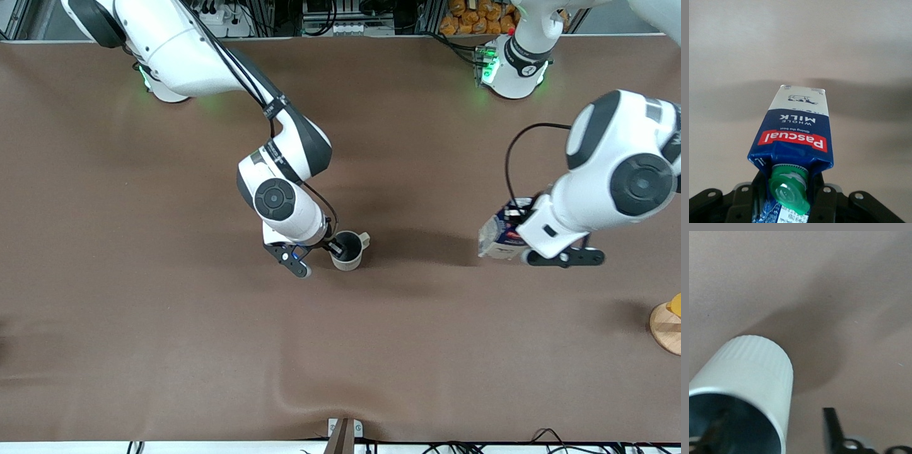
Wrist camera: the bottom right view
Where do I need to move, side to side and up and down, to be pointing at the cup at pixel (737, 390), in m? Answer in JSON. Count right and up as positive.
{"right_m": -0.021, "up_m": 0.025}

